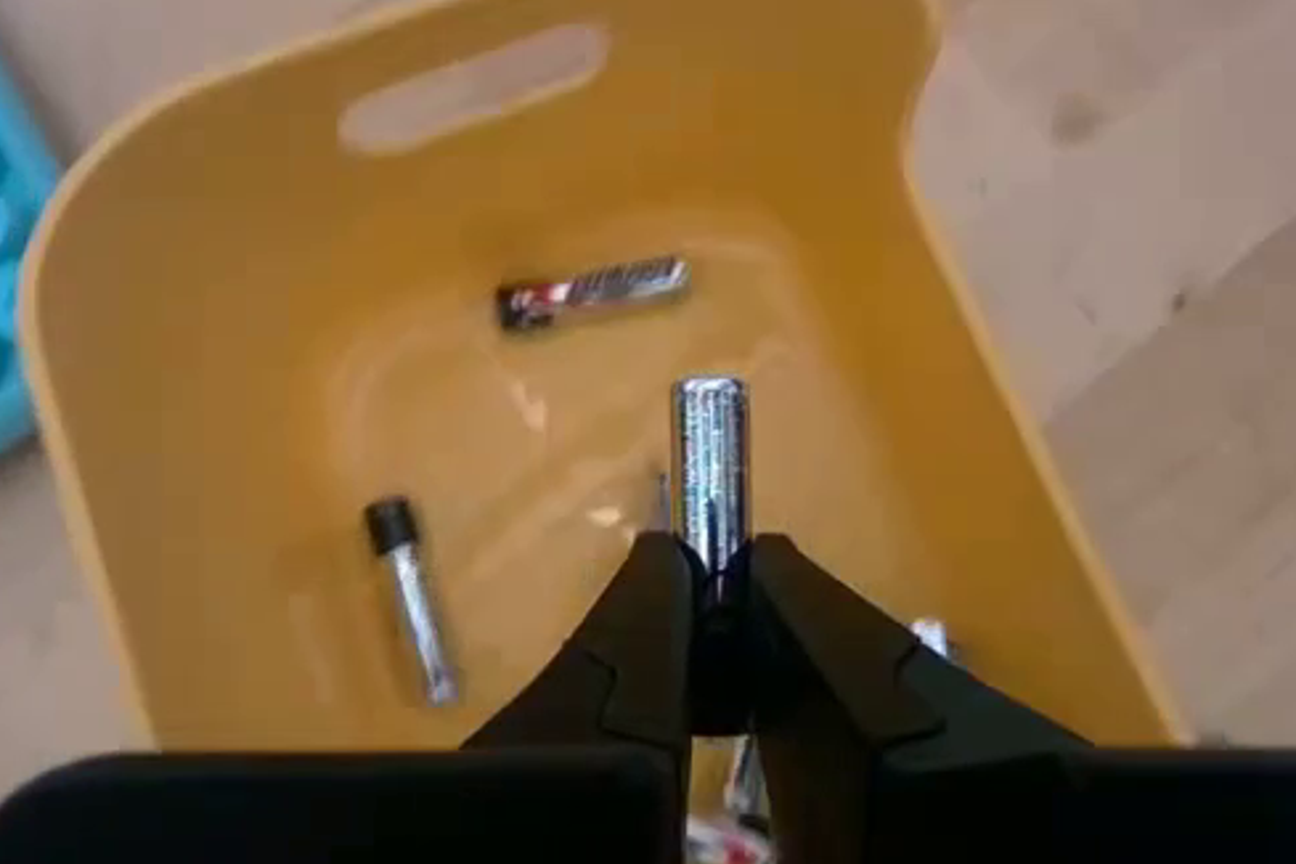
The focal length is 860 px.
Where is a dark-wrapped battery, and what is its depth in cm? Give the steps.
Location: (594, 290)
Edge pixels: (496, 312), (689, 276)
Span in the image = sqrt((689 - 496)^2 + (312 - 276)^2) = 196 px
Actual span: about 4.4 cm
Distance from the camera = focal length * actual span / span in the image = 860 * 4.4 / 196 = 19.3 cm
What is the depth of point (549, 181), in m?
0.178
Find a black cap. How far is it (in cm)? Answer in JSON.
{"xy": [393, 523], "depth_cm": 17.4}
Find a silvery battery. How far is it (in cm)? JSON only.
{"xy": [706, 470], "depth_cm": 9.1}
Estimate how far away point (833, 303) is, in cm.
18.9
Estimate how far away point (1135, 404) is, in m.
0.197
